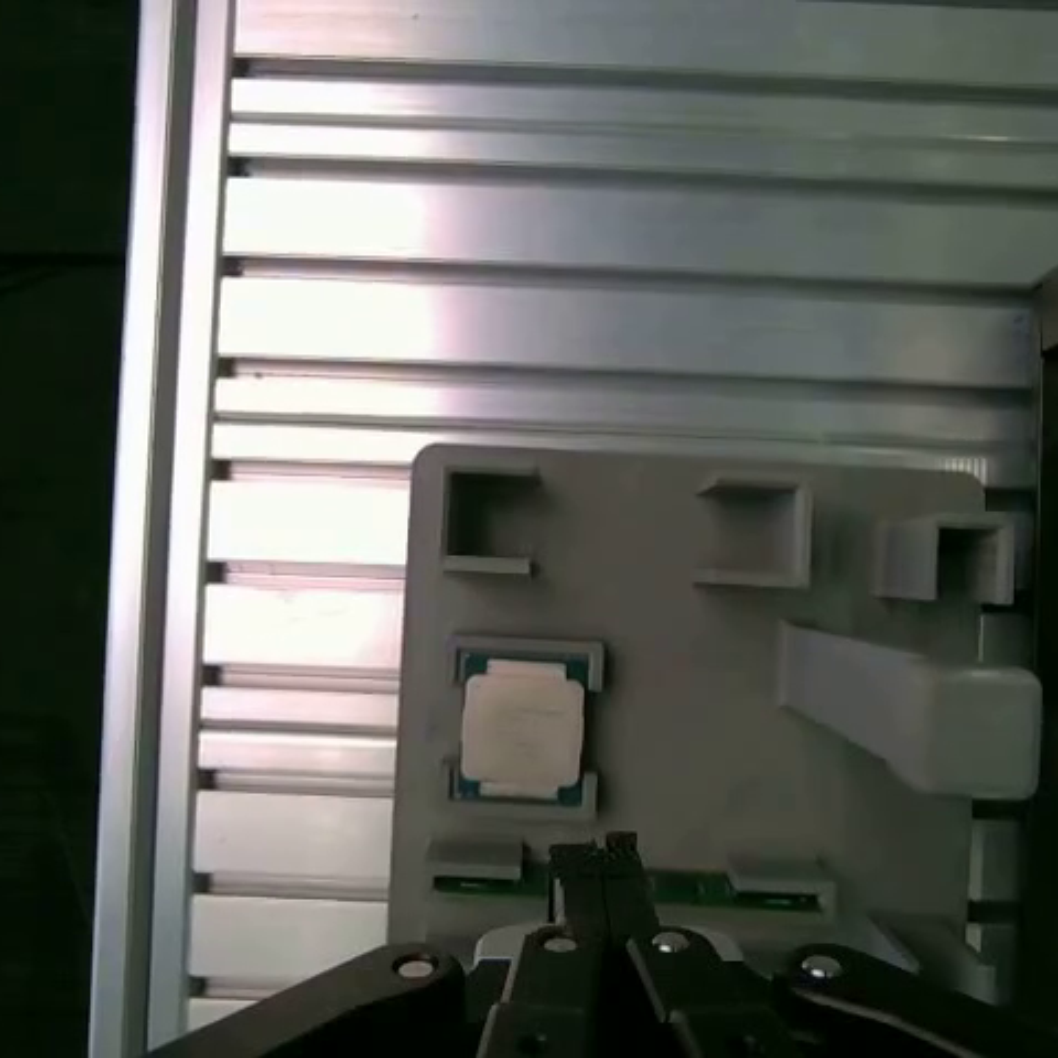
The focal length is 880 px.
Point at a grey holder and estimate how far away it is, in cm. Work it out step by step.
Position in the image: (953, 728)
Edge pixels: (895, 772), (917, 655)
Size in the image = √((917 - 895)² + (772 - 655)²) = 119 px
Real size ≈ 2.7 cm
Distance from the camera = focal length × real size / size in the image = 880 × 2.7 / 119 = 20.0 cm
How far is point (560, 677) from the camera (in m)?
0.315
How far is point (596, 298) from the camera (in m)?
0.341
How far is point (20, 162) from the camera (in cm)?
118.7
